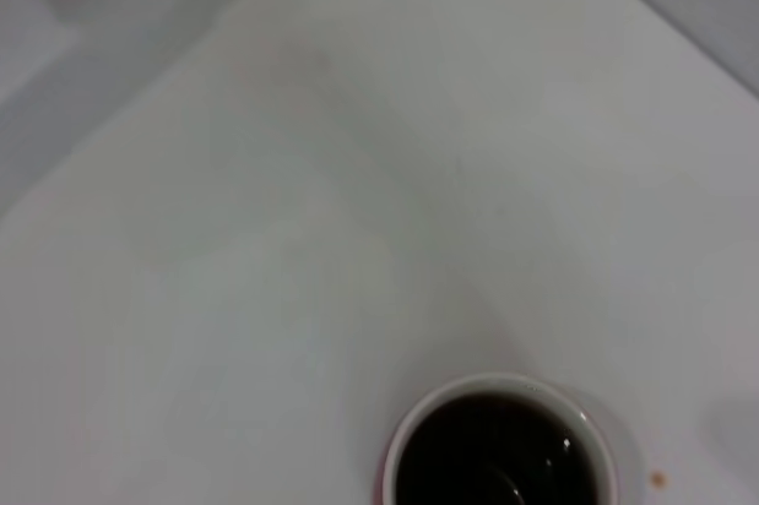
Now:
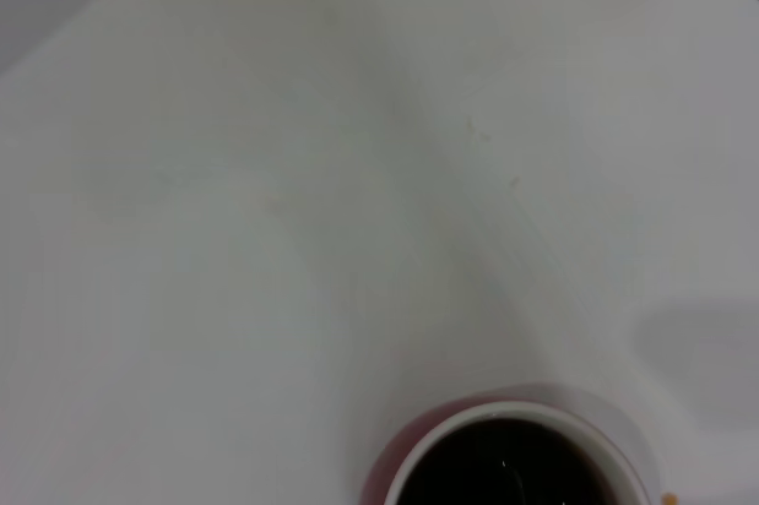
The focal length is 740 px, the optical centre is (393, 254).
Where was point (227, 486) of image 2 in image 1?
[264, 482]
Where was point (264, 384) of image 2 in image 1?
[293, 394]
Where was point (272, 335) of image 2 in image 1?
[298, 352]
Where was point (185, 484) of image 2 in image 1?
[229, 483]
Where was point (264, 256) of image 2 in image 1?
[289, 288]
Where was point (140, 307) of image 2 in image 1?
[186, 335]
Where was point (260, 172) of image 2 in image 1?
[283, 218]
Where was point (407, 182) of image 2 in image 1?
[408, 218]
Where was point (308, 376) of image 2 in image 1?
[330, 386]
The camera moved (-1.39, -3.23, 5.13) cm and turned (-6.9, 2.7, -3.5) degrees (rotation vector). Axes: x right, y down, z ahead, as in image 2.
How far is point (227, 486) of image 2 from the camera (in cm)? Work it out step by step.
Same point in image 1: (264, 482)
Lens distortion: small
With the camera's turn undone = (264, 482) rotated by (6.9, -2.7, 3.5) degrees = (221, 380)
Parallax in y = 380 - 486 = -106 px
Pixels from centre = 380 - 254 = 126 px
Depth = (focal length * move down - pixels from centre * move ahead) / parallax = (740 * (-3.23) - 126 * 5.13) / (-106) = (-2390.2 - 646.38) / (-106) = -3036.58 / (-106) = 28.6 cm
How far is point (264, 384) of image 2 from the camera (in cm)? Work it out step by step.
Same point in image 1: (293, 394)
Lens distortion: small
With the camera's turn undone = (293, 394) rotated by (6.9, -2.7, 3.5) degrees = (253, 297)
Parallax in y = 297 - 384 = -87 px
Pixels from centre = 297 - 254 = 43 px
Depth = (focal length * move down - pixels from centre * move ahead) / parallax = (740 * (-3.23) - 43 * 5.13) / (-87) = (-2390.2 - 220.59) / (-87) = -2610.79 / (-87) = 30.0 cm
